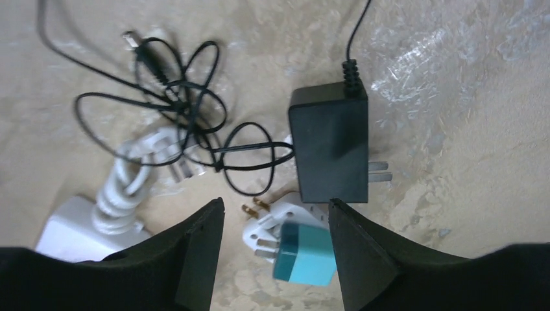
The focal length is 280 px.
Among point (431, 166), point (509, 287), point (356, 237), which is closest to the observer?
point (509, 287)

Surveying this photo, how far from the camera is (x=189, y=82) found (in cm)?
17.0

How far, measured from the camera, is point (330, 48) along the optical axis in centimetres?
16.2

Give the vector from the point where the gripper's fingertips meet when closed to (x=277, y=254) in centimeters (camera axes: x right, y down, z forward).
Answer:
(0.0, 4.3, 5.6)

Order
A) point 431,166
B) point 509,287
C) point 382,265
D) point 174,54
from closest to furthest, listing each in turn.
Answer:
point 509,287 → point 382,265 → point 174,54 → point 431,166

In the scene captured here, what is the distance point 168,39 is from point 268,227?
5.88 inches

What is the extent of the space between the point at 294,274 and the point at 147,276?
0.535 ft

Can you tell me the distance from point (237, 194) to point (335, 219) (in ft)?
0.366

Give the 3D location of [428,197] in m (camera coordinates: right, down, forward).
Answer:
(0.113, 0.029, 0.214)

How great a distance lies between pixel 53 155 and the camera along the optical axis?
0.220 metres

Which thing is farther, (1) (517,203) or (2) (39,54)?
(1) (517,203)

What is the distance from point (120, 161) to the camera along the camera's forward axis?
20.0 cm

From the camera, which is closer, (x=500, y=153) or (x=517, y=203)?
(x=500, y=153)

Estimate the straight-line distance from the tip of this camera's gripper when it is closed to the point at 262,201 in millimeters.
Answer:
79

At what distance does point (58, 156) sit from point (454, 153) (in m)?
0.297

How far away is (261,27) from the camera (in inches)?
6.25

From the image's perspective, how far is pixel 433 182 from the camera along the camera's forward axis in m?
0.205

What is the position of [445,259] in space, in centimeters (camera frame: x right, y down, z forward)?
(4.0, 2.4, 6.8)

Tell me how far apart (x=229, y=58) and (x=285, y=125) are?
55 mm

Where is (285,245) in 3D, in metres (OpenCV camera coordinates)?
(0.004, 0.062, 0.201)

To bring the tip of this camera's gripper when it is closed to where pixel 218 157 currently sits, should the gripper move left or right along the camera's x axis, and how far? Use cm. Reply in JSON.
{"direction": "left", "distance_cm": 4.3}

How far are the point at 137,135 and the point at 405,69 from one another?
185mm

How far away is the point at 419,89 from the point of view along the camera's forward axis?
170 millimetres

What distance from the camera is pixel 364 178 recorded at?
0.170 metres

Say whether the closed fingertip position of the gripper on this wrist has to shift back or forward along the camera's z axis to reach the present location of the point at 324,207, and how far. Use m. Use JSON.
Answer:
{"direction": "forward", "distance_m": 0.067}

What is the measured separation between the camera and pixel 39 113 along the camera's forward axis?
201 millimetres

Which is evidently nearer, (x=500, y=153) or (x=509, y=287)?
(x=509, y=287)
